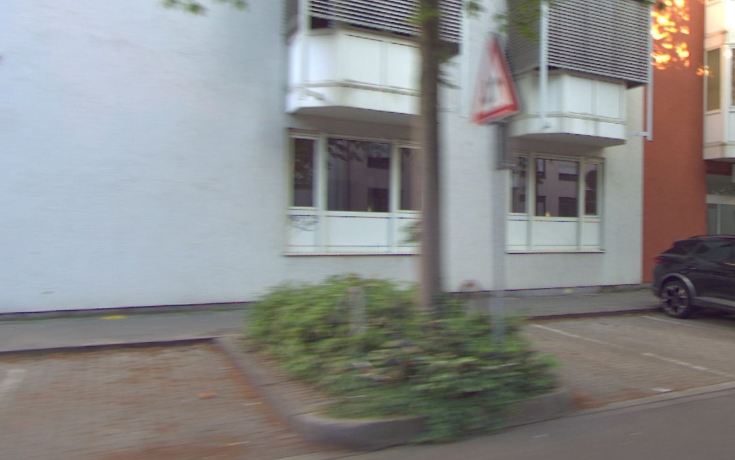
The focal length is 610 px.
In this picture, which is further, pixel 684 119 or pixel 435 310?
pixel 684 119

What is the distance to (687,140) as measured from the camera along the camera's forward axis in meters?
15.1

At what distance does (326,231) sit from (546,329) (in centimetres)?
439

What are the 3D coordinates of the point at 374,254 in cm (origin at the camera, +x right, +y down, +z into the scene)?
(15, 43, 1146)

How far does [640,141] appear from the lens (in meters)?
14.4

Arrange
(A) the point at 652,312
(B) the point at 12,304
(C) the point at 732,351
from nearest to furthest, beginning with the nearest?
1. (C) the point at 732,351
2. (B) the point at 12,304
3. (A) the point at 652,312

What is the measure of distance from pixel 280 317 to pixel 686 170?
12.9 meters

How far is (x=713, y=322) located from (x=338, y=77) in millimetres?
7296

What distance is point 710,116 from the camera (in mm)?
14963

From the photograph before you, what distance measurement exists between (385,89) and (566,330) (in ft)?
15.8

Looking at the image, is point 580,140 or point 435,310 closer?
point 435,310

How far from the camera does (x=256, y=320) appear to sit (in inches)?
287

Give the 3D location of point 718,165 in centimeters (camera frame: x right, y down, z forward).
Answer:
(964, -171, 1551)

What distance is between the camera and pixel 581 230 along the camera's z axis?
1348cm

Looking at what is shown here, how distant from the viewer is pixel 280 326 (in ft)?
21.6

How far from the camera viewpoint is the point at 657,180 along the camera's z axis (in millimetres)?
14622

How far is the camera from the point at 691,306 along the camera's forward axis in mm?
11224

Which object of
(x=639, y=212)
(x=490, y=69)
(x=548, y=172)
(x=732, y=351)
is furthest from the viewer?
(x=548, y=172)

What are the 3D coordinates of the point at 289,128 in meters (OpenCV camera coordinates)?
(-1.33, -1.71, 10.94)

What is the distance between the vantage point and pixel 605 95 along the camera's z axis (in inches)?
477

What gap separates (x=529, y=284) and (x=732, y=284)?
4.32m

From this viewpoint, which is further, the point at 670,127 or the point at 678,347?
the point at 670,127

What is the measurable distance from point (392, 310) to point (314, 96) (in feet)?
17.2
